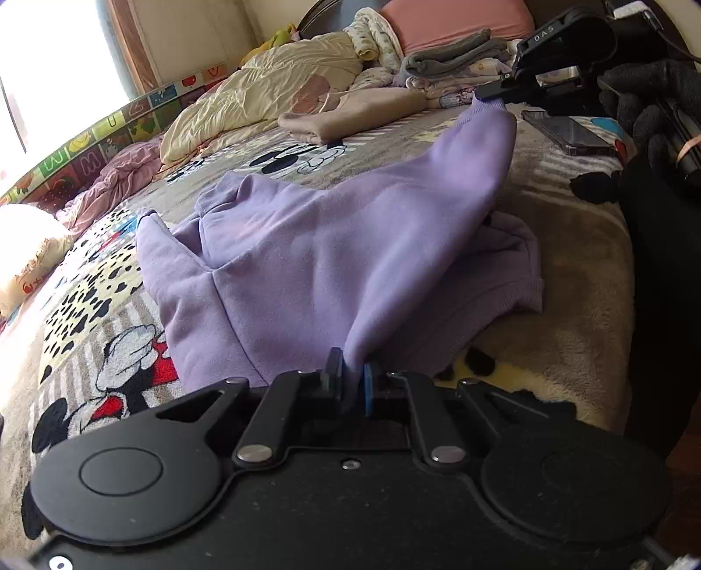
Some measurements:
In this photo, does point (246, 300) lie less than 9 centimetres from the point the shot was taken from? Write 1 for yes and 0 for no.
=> 0
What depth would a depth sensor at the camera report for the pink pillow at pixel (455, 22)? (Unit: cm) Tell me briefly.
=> In camera coordinates, the pink pillow at pixel (455, 22) has a depth of 77.3 centimetres.
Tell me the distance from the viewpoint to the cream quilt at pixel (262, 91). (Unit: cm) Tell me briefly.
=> Looking through the camera, the cream quilt at pixel (262, 91) is about 85.6 centimetres away.
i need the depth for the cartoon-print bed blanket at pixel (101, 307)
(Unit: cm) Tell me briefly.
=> The distance between the lens and the cartoon-print bed blanket at pixel (101, 307) is 32.0 centimetres.
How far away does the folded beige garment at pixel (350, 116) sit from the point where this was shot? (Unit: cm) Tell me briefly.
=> The depth of the folded beige garment at pixel (350, 116) is 53.1 centimetres.
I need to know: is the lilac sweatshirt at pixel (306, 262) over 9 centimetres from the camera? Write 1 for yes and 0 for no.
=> 1
